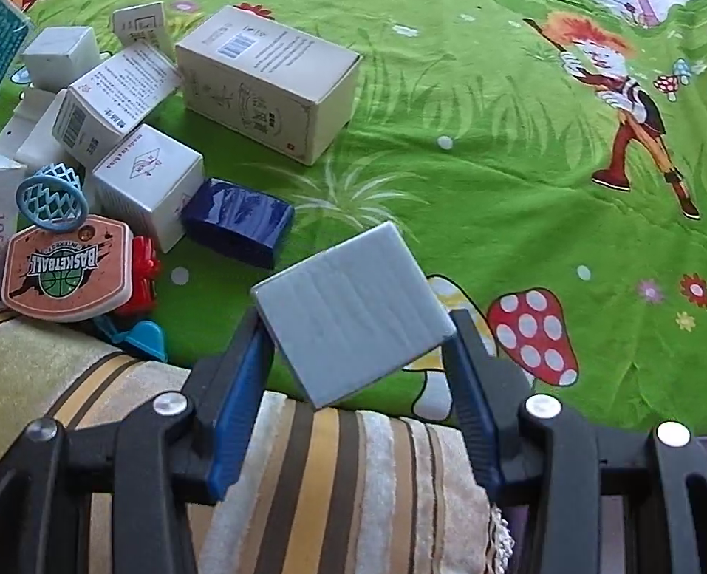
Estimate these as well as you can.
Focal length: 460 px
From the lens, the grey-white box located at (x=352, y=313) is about 108 mm away.
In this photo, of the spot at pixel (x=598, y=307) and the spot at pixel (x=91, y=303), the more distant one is the spot at pixel (x=598, y=307).
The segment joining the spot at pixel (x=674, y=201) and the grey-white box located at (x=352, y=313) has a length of 319 mm.
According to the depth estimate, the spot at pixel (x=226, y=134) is 255 mm from the camera.
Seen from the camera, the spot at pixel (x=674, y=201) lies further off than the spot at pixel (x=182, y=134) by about 40 mm.
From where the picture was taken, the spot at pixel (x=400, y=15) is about 330 mm away.
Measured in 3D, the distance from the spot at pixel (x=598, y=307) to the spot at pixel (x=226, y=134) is 247 mm.
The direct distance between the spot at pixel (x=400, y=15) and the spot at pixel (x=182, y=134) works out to 214 mm.
